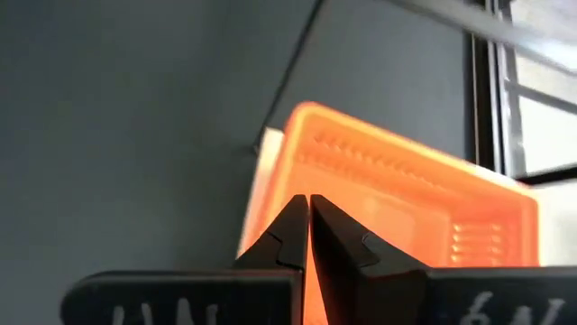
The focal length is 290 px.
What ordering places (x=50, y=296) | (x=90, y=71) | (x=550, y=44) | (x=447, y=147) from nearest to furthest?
(x=550, y=44) → (x=50, y=296) → (x=90, y=71) → (x=447, y=147)

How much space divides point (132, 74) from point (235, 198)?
13.3 centimetres

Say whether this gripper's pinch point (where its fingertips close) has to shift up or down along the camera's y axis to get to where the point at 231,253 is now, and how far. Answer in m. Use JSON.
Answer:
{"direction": "down", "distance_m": 0.051}

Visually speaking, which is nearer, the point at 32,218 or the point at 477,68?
the point at 32,218

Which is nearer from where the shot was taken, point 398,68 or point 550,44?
point 550,44

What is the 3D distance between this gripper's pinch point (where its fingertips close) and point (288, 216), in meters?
0.026

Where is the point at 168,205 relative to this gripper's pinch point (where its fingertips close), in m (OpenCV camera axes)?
(-0.101, 0.015, 0.112)

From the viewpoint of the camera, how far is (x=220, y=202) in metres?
0.231

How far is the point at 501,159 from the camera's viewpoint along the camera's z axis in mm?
303

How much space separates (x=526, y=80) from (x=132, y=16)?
427mm

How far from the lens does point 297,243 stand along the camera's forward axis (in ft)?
0.228

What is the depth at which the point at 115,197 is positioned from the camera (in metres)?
0.214

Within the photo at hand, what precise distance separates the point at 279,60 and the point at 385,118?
11.7cm

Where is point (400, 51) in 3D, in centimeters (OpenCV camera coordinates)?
(12.2, -11.9, 31.6)

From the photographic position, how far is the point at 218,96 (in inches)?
10.01

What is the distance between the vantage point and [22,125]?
0.695 feet

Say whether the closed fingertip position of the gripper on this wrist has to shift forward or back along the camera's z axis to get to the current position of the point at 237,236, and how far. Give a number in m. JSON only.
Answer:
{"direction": "forward", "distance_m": 0.118}

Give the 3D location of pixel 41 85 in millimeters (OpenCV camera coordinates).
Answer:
(-188, -58, 222)

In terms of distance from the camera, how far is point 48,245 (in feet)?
0.646

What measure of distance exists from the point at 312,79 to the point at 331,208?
21.0 cm

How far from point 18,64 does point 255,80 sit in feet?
0.595

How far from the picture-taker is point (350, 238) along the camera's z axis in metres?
0.073

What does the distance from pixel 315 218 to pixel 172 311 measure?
61 mm

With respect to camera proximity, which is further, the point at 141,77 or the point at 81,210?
the point at 141,77

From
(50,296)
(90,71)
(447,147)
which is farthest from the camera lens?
(447,147)

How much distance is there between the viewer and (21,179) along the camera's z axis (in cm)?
20.3

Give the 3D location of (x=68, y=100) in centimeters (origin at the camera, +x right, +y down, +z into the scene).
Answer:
(-16.8, -4.6, 22.4)
